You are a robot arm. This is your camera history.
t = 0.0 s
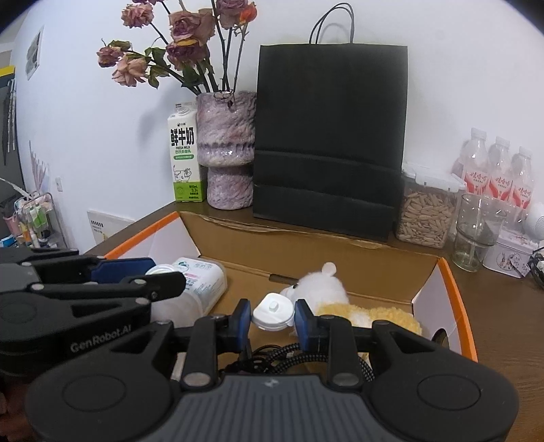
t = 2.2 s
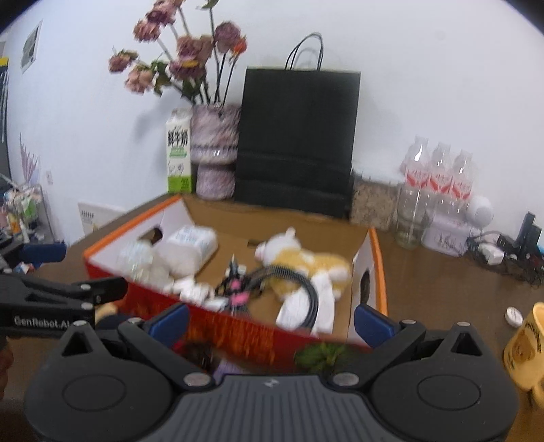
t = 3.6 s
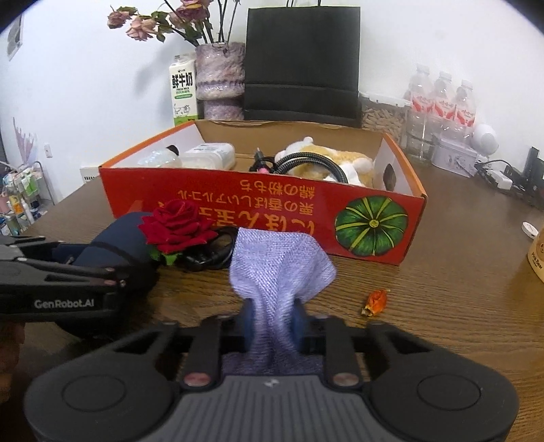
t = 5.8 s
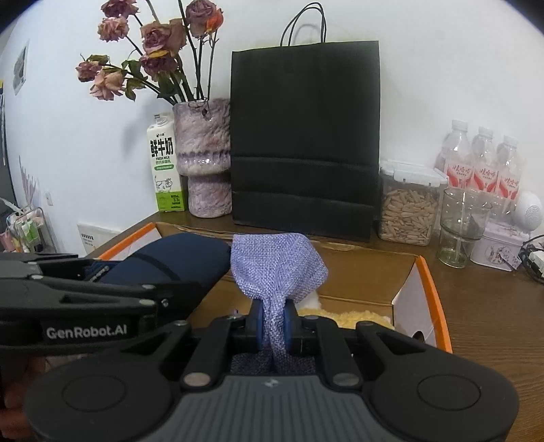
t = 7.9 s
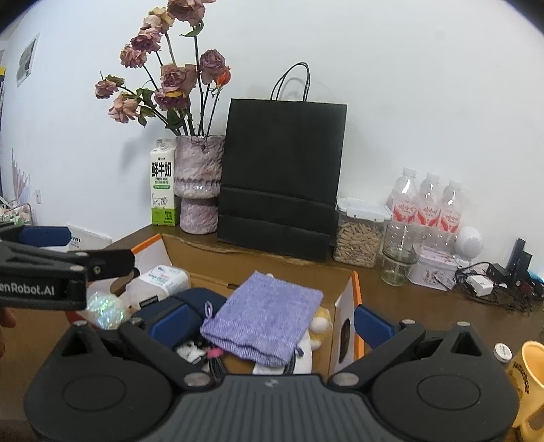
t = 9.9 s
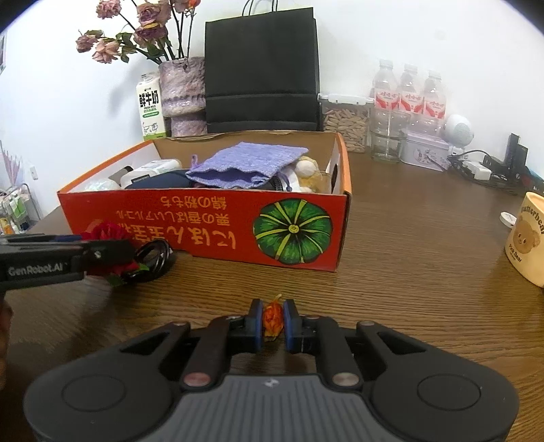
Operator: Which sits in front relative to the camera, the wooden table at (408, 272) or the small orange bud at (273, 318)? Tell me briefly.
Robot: The small orange bud is closer to the camera.
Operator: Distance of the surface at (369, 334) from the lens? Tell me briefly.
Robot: About 3.1 inches.
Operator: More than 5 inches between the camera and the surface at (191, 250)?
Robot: Yep
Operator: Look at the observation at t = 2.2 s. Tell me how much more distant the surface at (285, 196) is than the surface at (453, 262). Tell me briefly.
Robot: The surface at (285, 196) is farther by 5.1 inches.
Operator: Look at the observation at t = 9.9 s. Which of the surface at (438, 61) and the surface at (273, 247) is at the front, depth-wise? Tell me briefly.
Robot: Pretty sure it's the surface at (273, 247).
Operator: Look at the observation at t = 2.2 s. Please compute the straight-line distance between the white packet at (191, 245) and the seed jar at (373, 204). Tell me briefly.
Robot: roughly 14.8 inches
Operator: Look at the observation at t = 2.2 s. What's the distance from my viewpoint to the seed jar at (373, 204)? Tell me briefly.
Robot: Roughly 19.9 inches.
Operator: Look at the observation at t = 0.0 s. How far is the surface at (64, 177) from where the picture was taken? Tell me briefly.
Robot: About 39.1 inches from the camera.
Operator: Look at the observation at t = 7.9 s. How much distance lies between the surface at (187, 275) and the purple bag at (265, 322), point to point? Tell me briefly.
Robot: Around 6.8 inches, point to point.
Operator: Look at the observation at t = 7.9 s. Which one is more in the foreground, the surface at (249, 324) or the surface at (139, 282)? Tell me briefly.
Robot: The surface at (249, 324), I think.
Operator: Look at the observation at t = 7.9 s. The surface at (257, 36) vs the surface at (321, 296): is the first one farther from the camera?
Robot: Yep
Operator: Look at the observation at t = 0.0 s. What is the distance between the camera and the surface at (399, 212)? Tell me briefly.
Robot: About 15.3 inches.
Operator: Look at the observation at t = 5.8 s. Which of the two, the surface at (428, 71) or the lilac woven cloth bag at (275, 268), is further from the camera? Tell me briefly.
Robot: The surface at (428, 71) lies farther out.
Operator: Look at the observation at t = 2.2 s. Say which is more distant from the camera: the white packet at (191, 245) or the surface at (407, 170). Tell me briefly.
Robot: The more distant is the surface at (407, 170).
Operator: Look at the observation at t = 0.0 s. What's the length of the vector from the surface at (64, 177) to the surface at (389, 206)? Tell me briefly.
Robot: Estimated: 58.8 inches.
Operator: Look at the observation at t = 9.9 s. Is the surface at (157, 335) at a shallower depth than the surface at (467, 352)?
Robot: Yep
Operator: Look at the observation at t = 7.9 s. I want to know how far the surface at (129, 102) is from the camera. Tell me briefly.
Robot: Somewhere near 16.8 inches.
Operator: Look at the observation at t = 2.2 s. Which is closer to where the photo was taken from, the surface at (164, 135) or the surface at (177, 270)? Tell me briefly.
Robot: The surface at (177, 270).
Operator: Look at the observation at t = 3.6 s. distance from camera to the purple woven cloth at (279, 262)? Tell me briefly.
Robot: Approximately 6.5 inches.
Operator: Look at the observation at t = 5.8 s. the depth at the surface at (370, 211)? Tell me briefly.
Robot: Around 14.9 inches.
